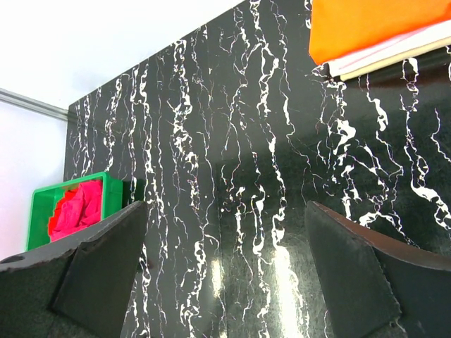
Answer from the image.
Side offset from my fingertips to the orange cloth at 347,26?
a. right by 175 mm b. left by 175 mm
a.

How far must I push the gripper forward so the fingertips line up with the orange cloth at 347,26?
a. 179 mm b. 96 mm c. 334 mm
c.

